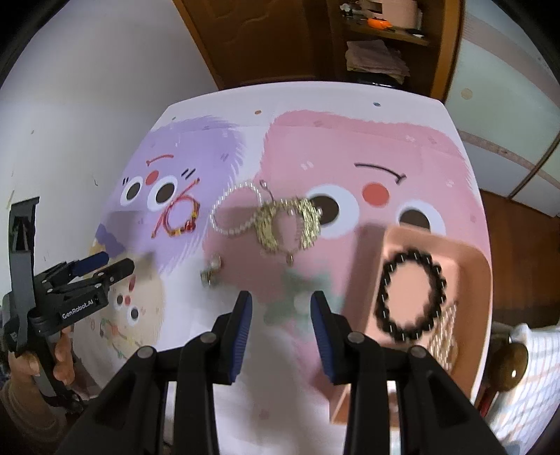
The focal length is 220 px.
<question>For this image, determine the depth of the point at x=295, y=144.
1. 28.4 cm
2. 16.9 cm</question>
<answer>1</answer>
<question>Let me know the depth of the point at x=272, y=311.
1. 20.9 cm
2. 9.8 cm</question>
<answer>1</answer>
<question>From the camera's point of view, which is nearer: the point at x=228, y=234 or the point at x=270, y=132?
1. the point at x=270, y=132
2. the point at x=228, y=234</question>
<answer>2</answer>
<question>Report the depth value at the point at x=417, y=113.
1. 46.1 cm
2. 27.1 cm</question>
<answer>2</answer>
<question>the point at x=350, y=118 or the point at x=181, y=148 nearer to camera
1. the point at x=181, y=148
2. the point at x=350, y=118</question>
<answer>2</answer>
